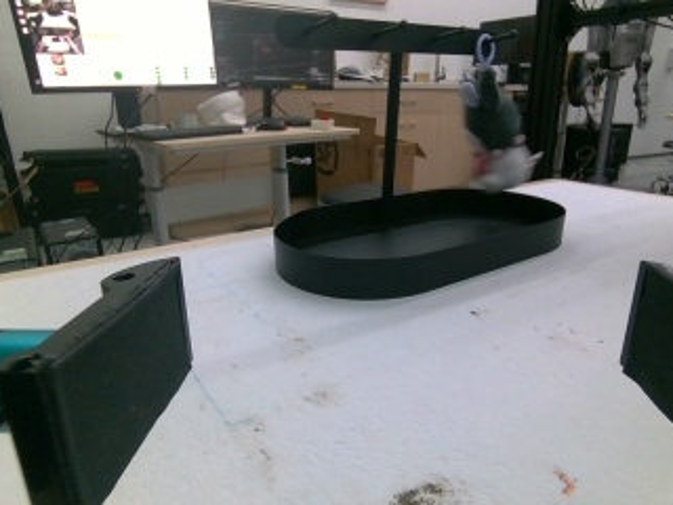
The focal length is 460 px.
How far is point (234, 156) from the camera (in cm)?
219.6
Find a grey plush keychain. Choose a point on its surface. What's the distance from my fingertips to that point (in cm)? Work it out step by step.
Where the fingertips would meet: at (398, 282), depth: about 11.4 cm
Grey plush keychain: at (503, 158), depth: about 47.3 cm
Ahead = object depth - fingertip depth = 47.3 - 11.4 = 35.9 cm
Right of the fingertips: about 13.9 cm
Down from the fingertips: about -10.4 cm
Distance = sqrt(ahead^2 + right^2 + down^2) = sqrt(35.9^2 + 13.9^2 + (-10.4)^2) = 39.9 cm
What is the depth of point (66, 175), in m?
2.26
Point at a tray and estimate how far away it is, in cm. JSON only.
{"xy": [385, 247], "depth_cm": 42.4}
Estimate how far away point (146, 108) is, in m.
1.71
